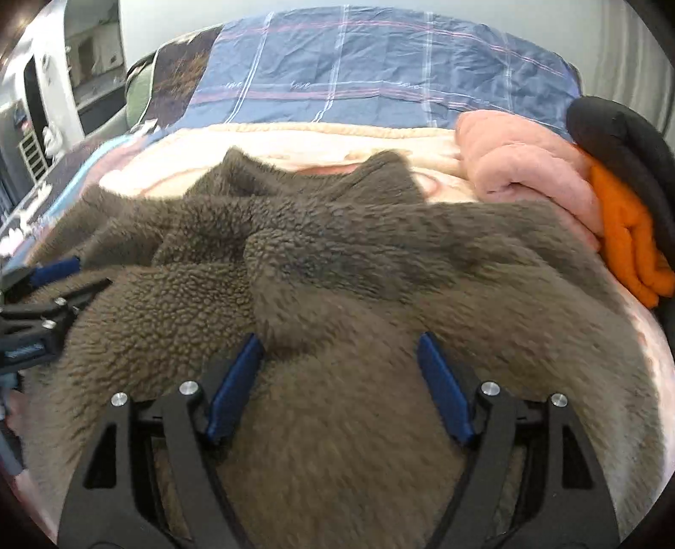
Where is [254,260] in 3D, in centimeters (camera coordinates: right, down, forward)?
(-4.3, -0.7, 13.1)

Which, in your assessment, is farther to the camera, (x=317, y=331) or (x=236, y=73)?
(x=236, y=73)

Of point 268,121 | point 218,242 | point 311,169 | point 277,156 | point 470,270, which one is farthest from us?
point 268,121

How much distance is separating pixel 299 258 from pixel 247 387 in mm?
68

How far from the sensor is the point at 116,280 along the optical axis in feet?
0.410

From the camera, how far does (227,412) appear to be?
0.072 m

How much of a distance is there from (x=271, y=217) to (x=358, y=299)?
68 mm

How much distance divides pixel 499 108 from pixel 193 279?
3.126 ft

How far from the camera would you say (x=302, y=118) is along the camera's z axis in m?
0.658

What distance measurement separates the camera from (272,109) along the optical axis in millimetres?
688

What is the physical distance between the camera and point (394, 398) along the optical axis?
0.087 metres

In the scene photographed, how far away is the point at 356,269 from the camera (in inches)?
5.23

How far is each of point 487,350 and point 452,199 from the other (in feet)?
0.680

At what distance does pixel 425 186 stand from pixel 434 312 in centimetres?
20.5

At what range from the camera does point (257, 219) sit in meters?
0.147

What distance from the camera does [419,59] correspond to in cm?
61.8

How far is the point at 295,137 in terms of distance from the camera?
528 millimetres

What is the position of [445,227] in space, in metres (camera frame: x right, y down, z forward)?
(0.059, -0.025, 0.132)

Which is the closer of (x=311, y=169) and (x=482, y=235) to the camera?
(x=482, y=235)

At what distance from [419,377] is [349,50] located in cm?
97.4

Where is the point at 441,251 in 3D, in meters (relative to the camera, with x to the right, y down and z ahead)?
(0.056, -0.012, 0.132)

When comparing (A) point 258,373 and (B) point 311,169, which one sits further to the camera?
(B) point 311,169

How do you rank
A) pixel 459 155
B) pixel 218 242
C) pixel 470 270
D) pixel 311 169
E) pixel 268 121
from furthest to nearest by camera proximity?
pixel 268 121 > pixel 459 155 > pixel 311 169 > pixel 218 242 > pixel 470 270
